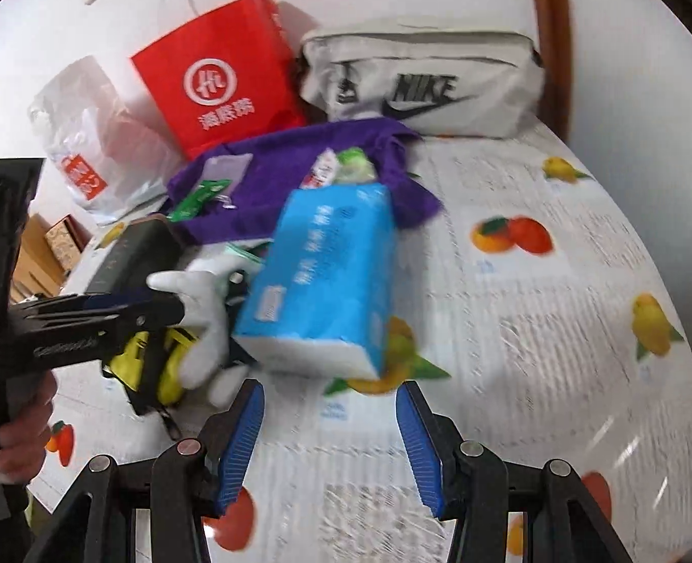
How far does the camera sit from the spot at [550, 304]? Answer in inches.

roughly 8.5 in

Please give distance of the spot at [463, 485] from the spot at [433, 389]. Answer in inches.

roughly 5.4 in

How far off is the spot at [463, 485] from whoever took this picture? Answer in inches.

roughly 2.5 in

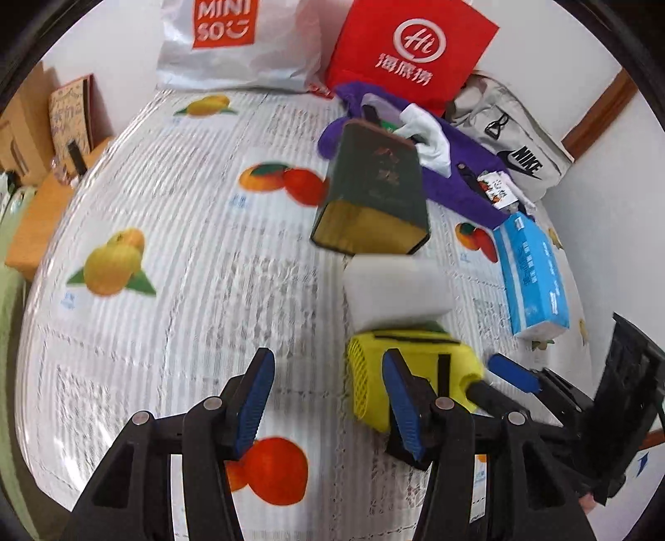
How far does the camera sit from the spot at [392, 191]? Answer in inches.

roughly 6.8 in

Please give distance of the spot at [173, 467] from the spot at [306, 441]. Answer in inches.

roughly 3.7 in

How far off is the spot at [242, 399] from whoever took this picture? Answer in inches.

roughly 3.0 in

